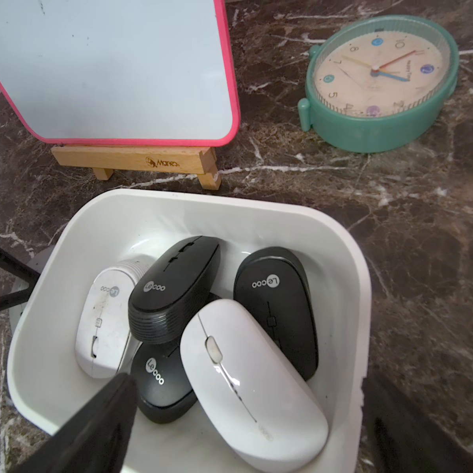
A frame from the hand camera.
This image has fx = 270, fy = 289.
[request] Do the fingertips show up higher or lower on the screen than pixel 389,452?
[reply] higher
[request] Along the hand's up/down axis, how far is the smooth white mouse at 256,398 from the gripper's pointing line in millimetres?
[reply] down 59
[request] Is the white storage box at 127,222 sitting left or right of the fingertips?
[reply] left
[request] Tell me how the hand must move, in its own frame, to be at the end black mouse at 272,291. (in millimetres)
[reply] right 19, down 31 and forward 94
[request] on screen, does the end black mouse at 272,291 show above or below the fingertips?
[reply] above
